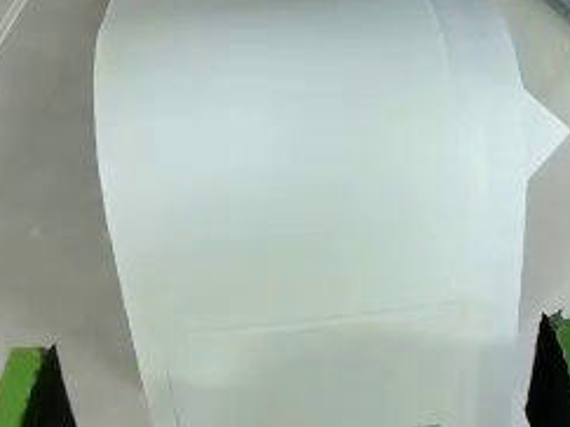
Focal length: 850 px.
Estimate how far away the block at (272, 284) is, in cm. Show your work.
Actual size ≈ 4.9 cm
Edge pixels: (122, 289), (521, 278)
Size in the image = √((521 - 122)² + (289 - 278)²) = 399 px
Depth = focal length × actual size / size in the image = 850 × 4.9 / 399 = 10.4 cm
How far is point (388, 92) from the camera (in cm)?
9.3
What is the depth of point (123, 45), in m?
0.098
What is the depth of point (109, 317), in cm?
18.0
